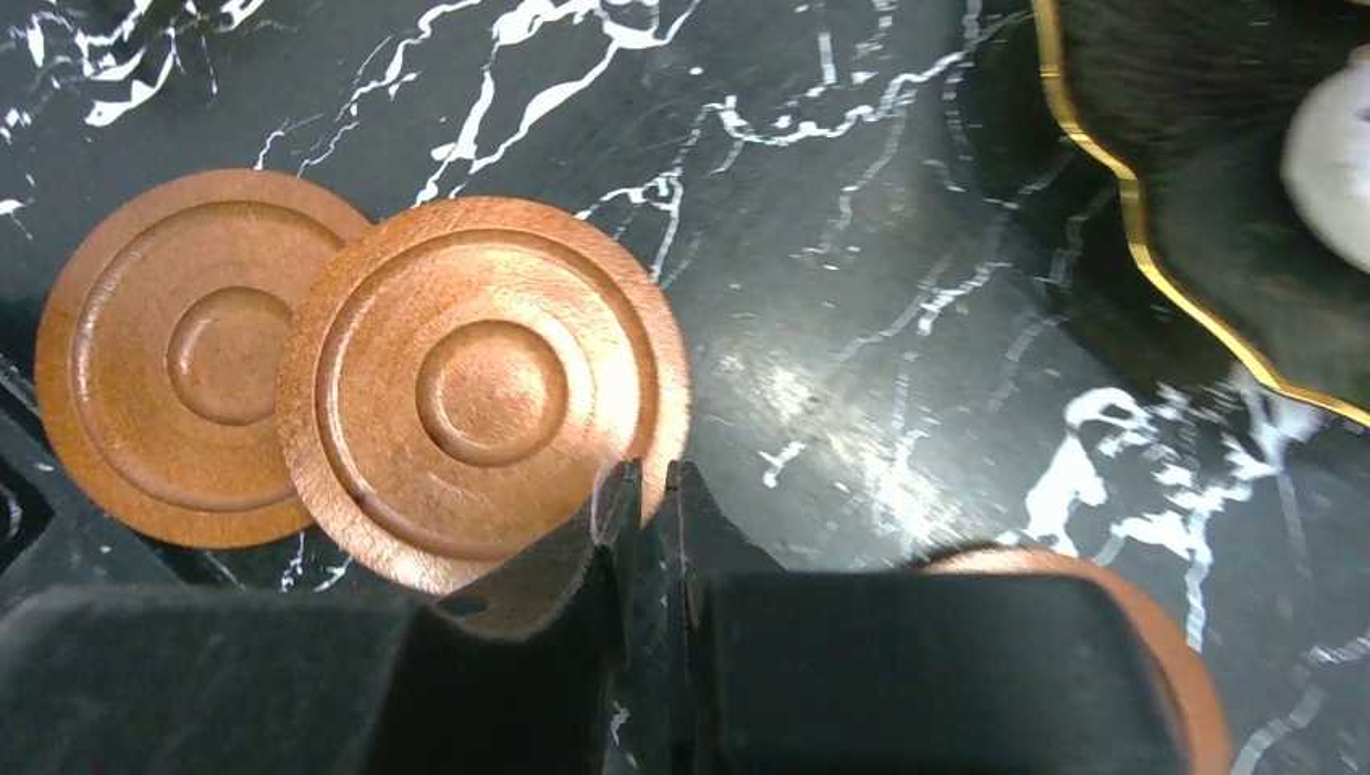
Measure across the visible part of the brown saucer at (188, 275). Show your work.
Physical size ≈ 10.7 cm
Edge pixels: (152, 537), (224, 171)
Size in the image = √((224 − 152)² + (537 − 171)²) = 373 px
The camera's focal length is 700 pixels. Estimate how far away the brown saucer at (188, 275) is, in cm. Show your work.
Distance = focal length × physical size / size in the image = 700 × 10.7 / 373 = 20.1 cm
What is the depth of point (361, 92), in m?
0.219
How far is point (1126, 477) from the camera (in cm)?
20.6
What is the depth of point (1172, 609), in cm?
20.2
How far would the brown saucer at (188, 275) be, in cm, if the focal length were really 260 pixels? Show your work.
Distance = focal length × physical size / size in the image = 260 × 10.7 / 373 = 7.5 cm
